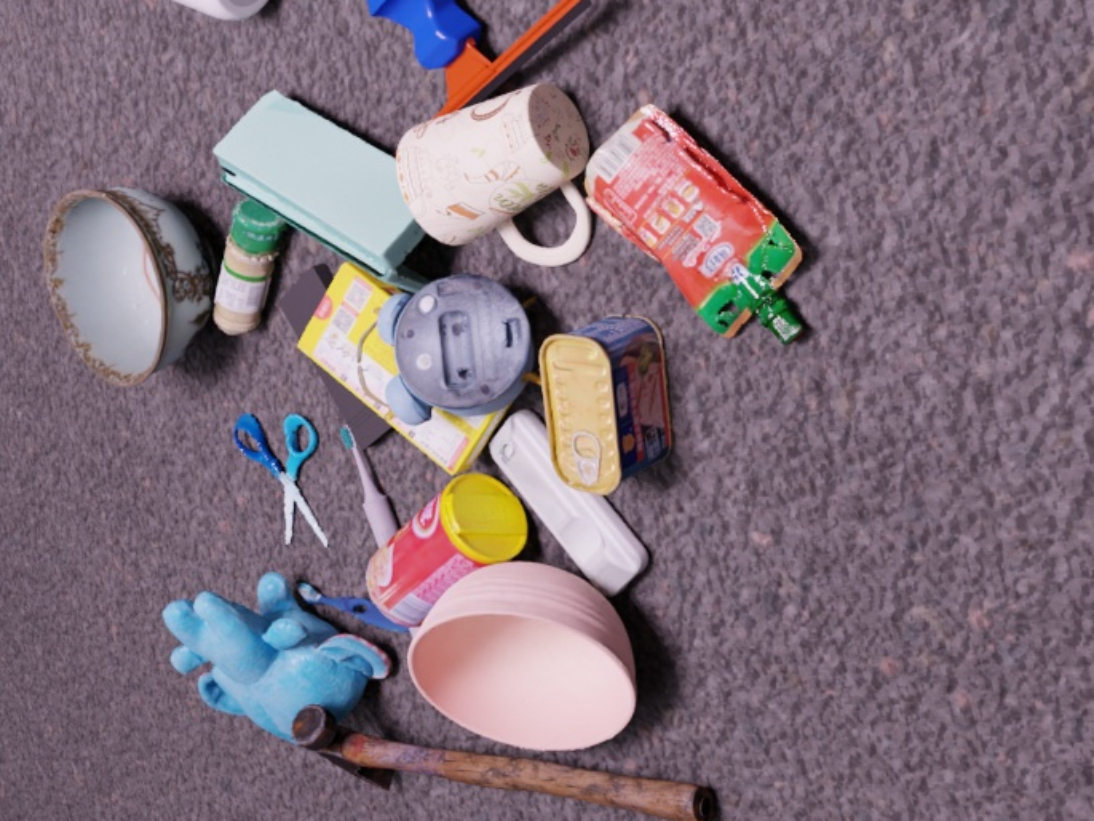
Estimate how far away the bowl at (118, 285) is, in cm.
117.5
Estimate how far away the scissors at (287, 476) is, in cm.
119.6
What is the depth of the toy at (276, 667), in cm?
117.4
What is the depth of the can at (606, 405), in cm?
89.6
